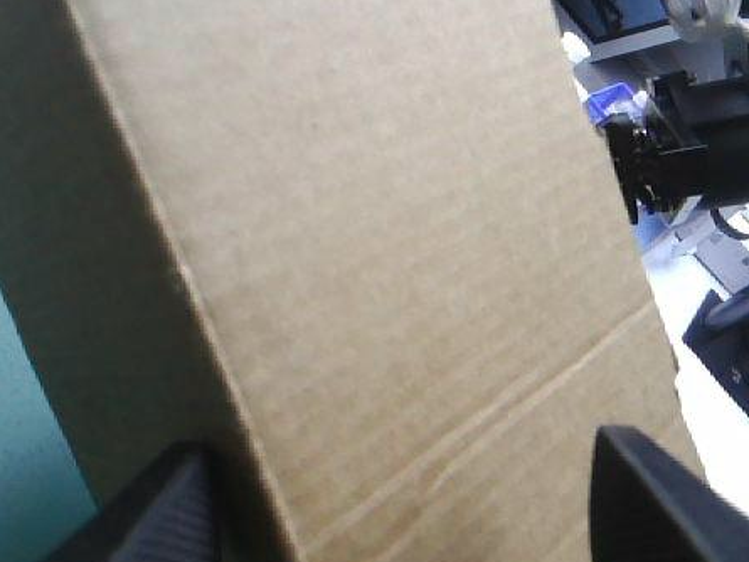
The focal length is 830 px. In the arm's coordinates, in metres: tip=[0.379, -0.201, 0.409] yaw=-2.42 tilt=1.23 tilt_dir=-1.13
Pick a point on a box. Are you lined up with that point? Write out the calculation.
Box: pixel (278, 170)
Going straight down, the gripper lands at: (371, 517)
Gap right in the image ≈ -0.033 m
Gap up in the image ≈ 0.037 m
Image right, in the arm's axes = (cos(yaw), sin(yaw)) = (cos(-2.42), sin(-2.42)) = (-0.751, -0.661)
Image up, in the arm's axes = (-sin(yaw), cos(yaw)) = (0.661, -0.751)
Move = gap right × image right + gap up × image up = -0.033 × (-0.751, -0.661) + 0.037 × (0.661, -0.751) = (0.049, -0.006) m
Target = tip + move = (0.379, -0.201) + (0.049, -0.006) = (0.428, -0.207) m
Length of the move = √(0.049² + (-0.006)²) = 0.049 m
Lined up (within 0.02 m)? 0.049 ≥ 0.02, so no
